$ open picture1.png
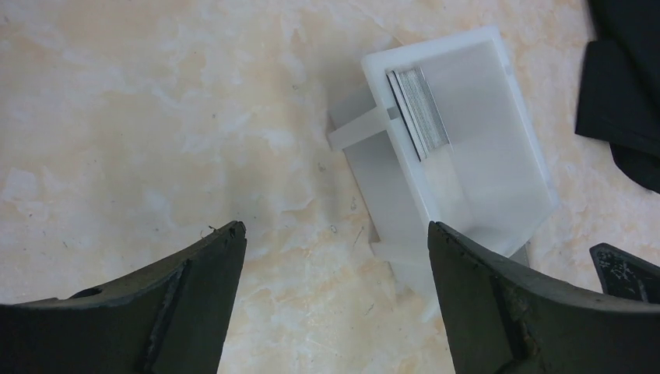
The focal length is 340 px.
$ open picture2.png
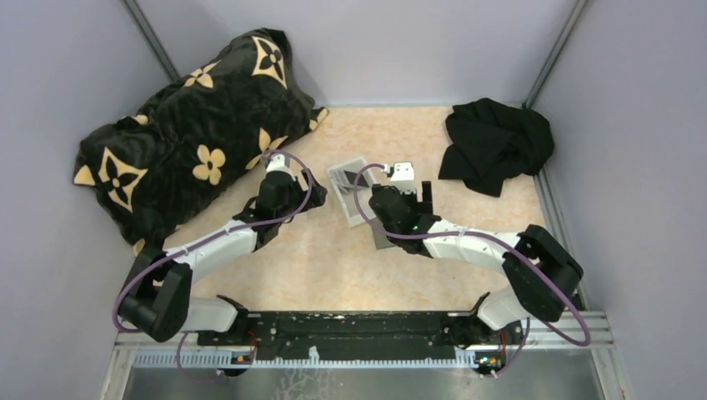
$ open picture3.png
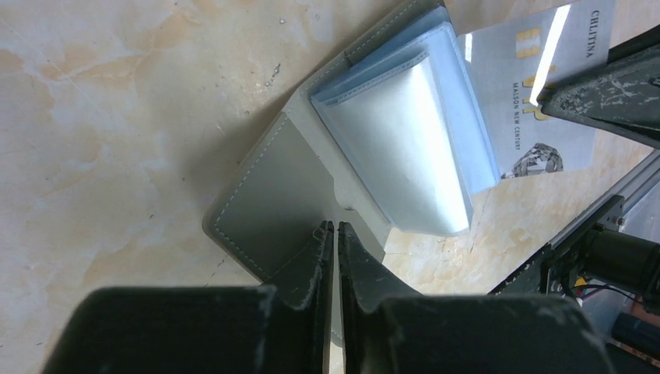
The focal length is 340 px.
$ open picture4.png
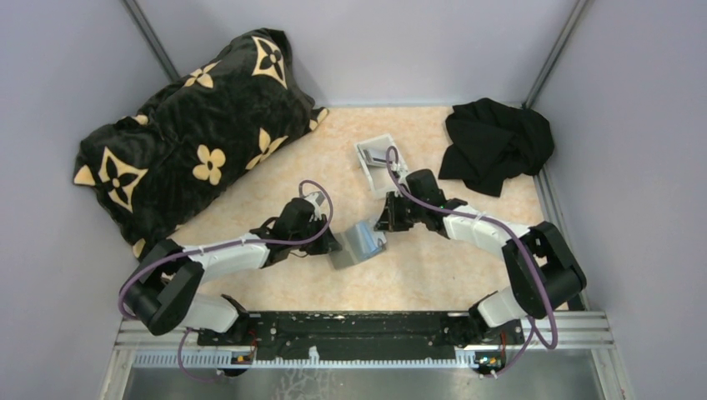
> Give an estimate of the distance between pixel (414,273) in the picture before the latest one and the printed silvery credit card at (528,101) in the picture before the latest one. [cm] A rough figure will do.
approx 14 centimetres
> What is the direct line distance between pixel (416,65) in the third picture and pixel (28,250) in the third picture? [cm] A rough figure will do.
They're about 15 centimetres apart.
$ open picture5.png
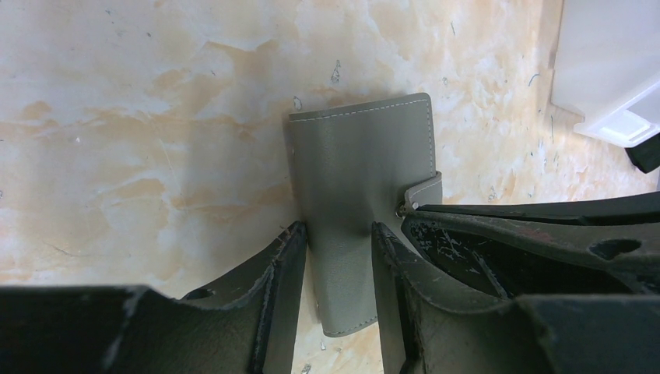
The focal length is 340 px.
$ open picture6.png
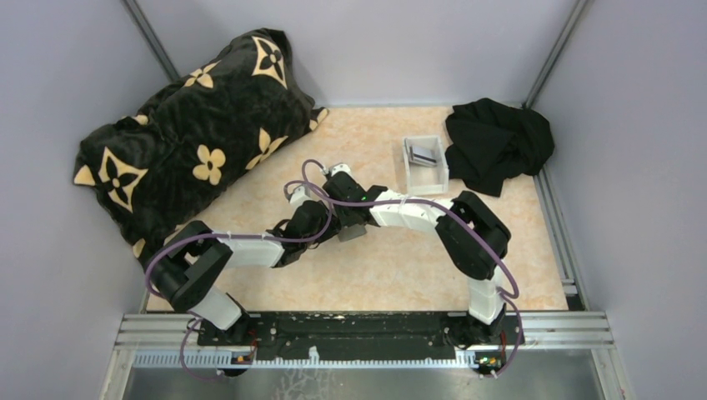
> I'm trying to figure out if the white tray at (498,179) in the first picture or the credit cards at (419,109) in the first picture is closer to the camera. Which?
Going with the credit cards.
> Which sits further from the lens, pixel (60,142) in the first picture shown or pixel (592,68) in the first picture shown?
Looks like pixel (592,68) in the first picture shown.
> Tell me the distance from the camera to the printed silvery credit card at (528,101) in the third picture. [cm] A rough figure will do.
The depth is 15 centimetres.
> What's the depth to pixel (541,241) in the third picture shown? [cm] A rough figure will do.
35 centimetres or so.
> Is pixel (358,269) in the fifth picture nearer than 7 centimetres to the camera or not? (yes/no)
No.
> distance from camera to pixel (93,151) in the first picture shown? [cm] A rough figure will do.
The depth is 19 centimetres.
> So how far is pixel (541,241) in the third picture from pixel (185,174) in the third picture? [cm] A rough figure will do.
Around 36 centimetres.
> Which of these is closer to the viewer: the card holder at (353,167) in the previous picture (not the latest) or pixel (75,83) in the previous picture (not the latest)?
Pixel (75,83) in the previous picture (not the latest) sits closer.
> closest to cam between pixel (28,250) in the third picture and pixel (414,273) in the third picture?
Pixel (28,250) in the third picture is closer to the camera.
